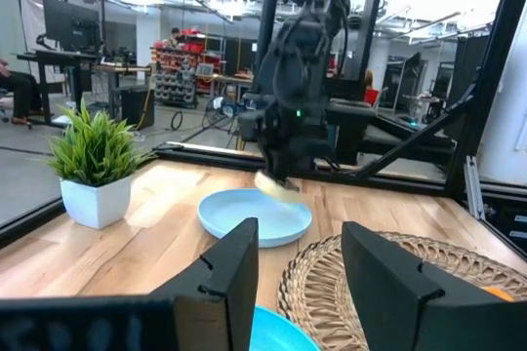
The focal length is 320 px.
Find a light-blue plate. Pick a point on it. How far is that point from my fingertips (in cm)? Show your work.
Where the fingertips would meet: at (305, 233), depth ~ 11.0 cm
Light-blue plate: at (228, 206), depth ~ 56.2 cm
Ahead = object depth - fingertip depth = 56.2 - 11.0 = 45.2 cm
Right of the fingertips ~ -9.4 cm
Down from the fingertips ~ 3.0 cm
Distance = sqrt(ahead**2 + right**2 + down**2) = sqrt(45.2**2 + (-9.4)**2 + 3.0**2) = 46.3 cm
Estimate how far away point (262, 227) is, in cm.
50.6
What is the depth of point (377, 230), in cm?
56.4
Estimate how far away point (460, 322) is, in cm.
5.2
